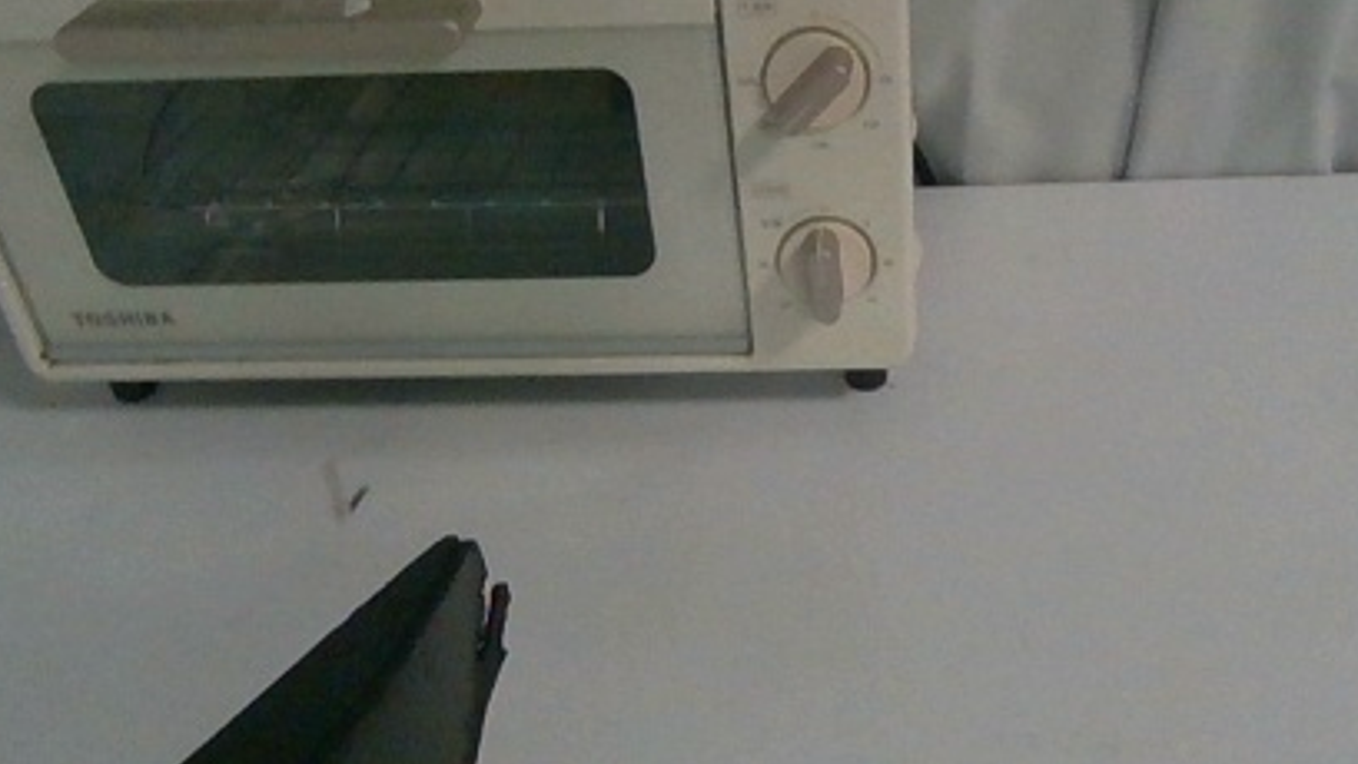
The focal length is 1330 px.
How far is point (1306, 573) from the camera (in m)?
0.449
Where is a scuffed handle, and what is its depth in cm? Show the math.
Position in the image: (366, 28)
Edge pixels: (68, 26), (473, 26)
Apparent size = 473 − 68 = 405 px
Actual size ≈ 12.7 cm
Distance from the camera = focal length × actual size / apparent size = 1330 × 12.7 / 405 = 41.7 cm
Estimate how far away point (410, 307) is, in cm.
49.8
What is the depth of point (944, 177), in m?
0.670
